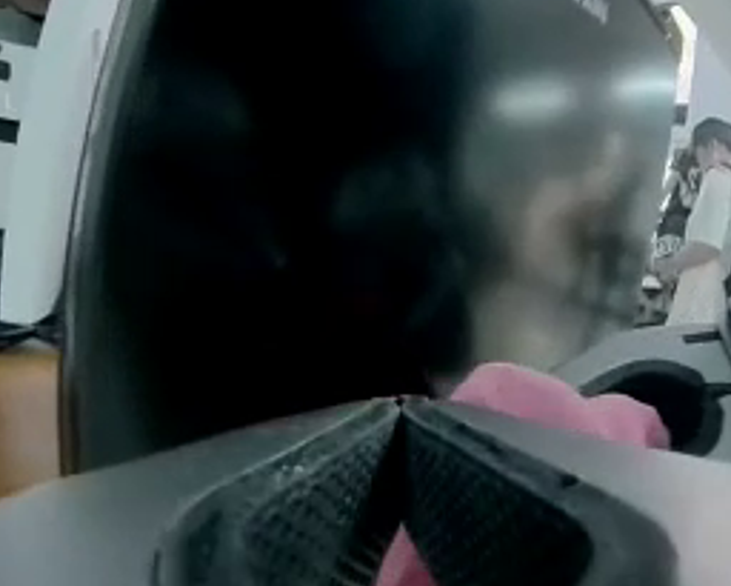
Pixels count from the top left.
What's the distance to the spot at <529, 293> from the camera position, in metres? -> Maybe 0.249 m.
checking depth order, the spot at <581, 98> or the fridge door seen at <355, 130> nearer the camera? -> the fridge door seen at <355, 130>
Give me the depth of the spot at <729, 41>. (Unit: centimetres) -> Roughly 239.4 cm from the viewpoint.
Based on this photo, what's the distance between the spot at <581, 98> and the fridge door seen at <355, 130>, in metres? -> Just about 0.156 m.
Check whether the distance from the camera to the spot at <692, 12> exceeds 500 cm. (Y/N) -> N.
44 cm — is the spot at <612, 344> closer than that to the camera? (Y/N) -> Y.
